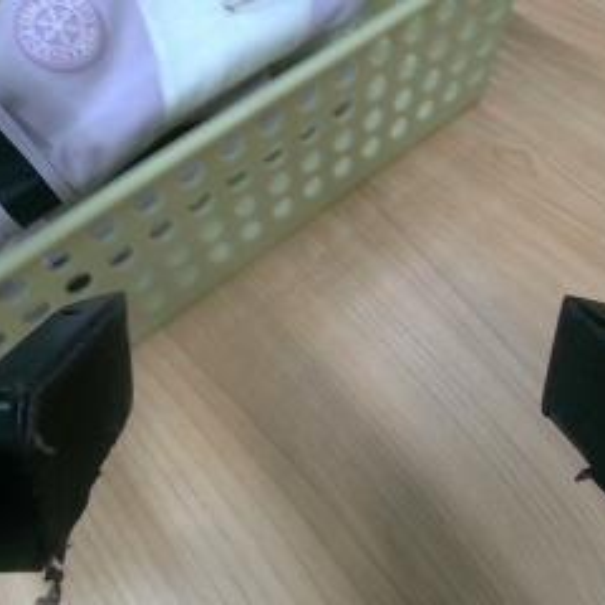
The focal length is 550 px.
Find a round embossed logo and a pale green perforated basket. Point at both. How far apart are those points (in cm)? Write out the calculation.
Round embossed logo: pixel (49, 34), depth ≈ 19.2 cm
Pale green perforated basket: pixel (192, 213), depth ≈ 17.5 cm
Offset across the image ≈ 8.5 cm
Depth offset = 19.2 − 17.5 = 1.7 cm
Straight-line distance = √(offset across the image² + depth offset²) = √(8.5² + 1.7²) = 8.7 cm
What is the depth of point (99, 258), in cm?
16.2
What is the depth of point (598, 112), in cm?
24.3
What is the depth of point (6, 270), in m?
0.135
